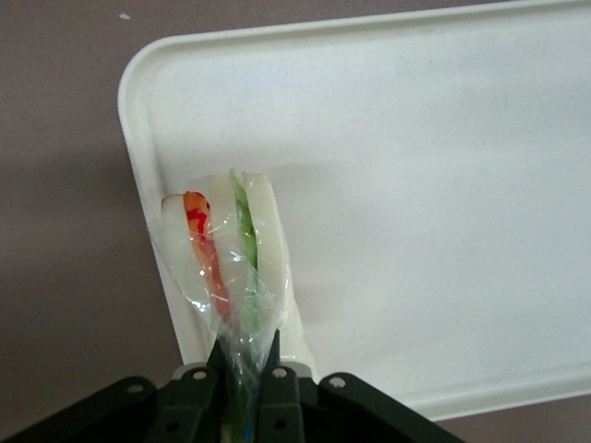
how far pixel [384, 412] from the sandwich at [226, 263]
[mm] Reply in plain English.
A string stretched from pixel [384, 412] to the sandwich at [226, 263] would measure 71 millimeters.
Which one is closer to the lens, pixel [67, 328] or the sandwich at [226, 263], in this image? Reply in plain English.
Out of pixel [67, 328] and the sandwich at [226, 263], closest to the camera is the sandwich at [226, 263].
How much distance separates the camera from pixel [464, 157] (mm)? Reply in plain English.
The range from the camera to pixel [464, 157] is 216 millimeters.
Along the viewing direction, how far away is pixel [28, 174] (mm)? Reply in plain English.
From the lens, pixel [28, 174] is about 194 millimeters away.
